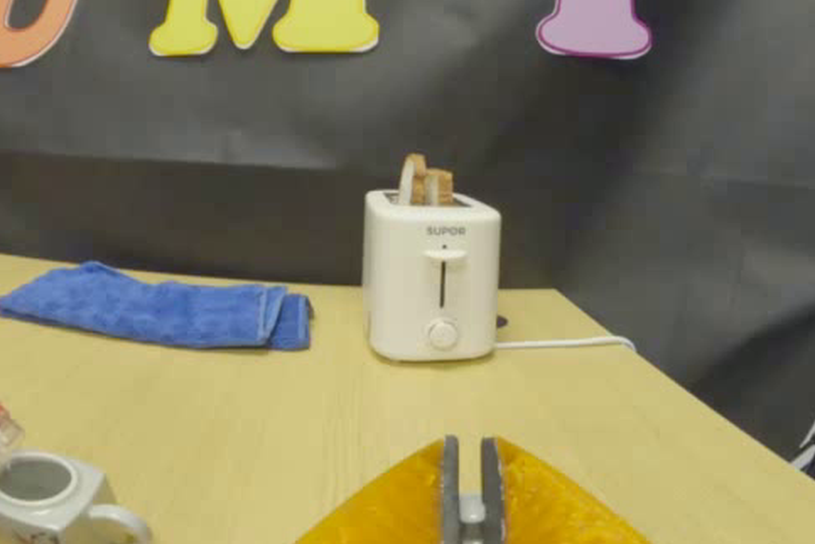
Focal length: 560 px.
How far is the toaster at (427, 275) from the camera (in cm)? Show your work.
True span ≈ 12.4 cm
Edge pixels: (361, 273), (496, 278)
Span in pixels = √((496 - 361)² + (278 - 273)²) = 135 px
Distance = focal length · true span / span in pixels = 560 · 12.4 / 135 = 51.4 cm
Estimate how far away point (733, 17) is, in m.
0.588
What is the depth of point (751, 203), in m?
0.642
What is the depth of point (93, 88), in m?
0.637
